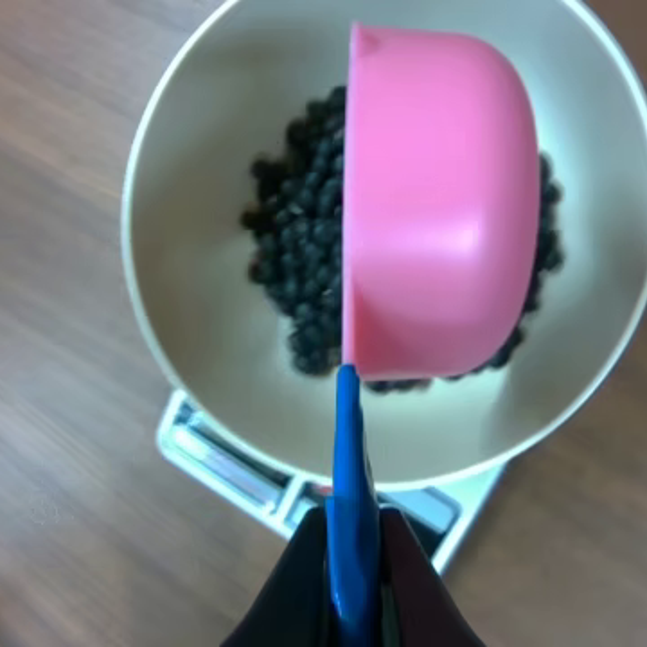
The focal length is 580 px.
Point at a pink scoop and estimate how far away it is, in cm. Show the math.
Location: (441, 159)
Endpoints: (344, 202), (538, 202)
Span in the image = 538 - 344 = 194 px
True span ≈ 4.0 cm
Distance from the camera = focal length * true span / span in the image = 580 * 4.0 / 194 = 12.0 cm
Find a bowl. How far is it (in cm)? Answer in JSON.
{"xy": [261, 62], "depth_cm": 21.1}
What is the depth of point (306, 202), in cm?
22.8
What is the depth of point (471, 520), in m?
0.251
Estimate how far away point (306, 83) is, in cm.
22.8
